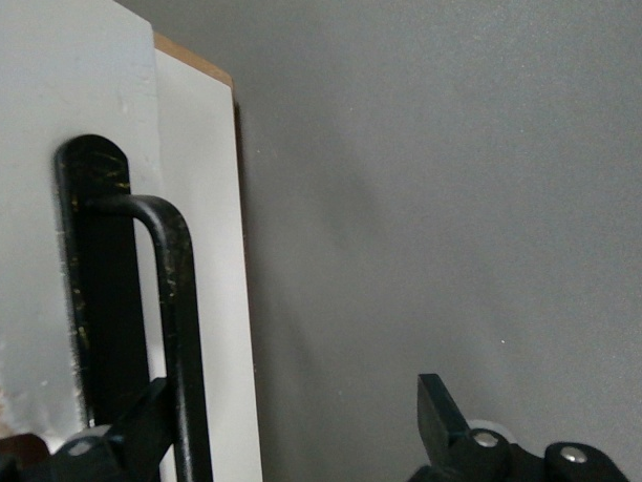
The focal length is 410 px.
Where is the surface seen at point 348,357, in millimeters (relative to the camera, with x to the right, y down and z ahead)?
(20, 82, 285)

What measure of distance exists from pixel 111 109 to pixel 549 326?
0.256 m

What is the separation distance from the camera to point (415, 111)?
25.6 centimetres

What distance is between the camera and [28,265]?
0.117 metres

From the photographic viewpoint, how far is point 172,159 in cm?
21.8

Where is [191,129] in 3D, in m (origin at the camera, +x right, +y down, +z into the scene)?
(-0.074, -0.064, 0.235)

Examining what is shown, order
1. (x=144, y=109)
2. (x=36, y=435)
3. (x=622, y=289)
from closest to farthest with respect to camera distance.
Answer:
(x=36, y=435), (x=144, y=109), (x=622, y=289)

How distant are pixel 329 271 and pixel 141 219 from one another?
17.4 cm

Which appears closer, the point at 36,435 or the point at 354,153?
the point at 36,435

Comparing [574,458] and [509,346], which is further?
[509,346]

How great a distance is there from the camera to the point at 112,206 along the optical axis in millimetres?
127

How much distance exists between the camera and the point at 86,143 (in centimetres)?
13.0

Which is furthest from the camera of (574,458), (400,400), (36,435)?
(400,400)

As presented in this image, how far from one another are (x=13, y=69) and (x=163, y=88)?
0.104 m

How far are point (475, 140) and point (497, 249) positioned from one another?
2.70 inches

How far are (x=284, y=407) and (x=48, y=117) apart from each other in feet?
0.820

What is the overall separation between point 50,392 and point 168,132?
13.9cm

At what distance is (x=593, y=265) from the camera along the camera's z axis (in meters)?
0.235

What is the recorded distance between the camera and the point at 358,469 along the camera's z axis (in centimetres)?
29.2

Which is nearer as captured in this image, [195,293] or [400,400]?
[195,293]

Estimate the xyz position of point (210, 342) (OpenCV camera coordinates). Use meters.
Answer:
(-0.067, 0.062, 0.246)

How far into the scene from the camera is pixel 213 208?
254 mm

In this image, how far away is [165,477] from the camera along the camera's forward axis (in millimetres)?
152
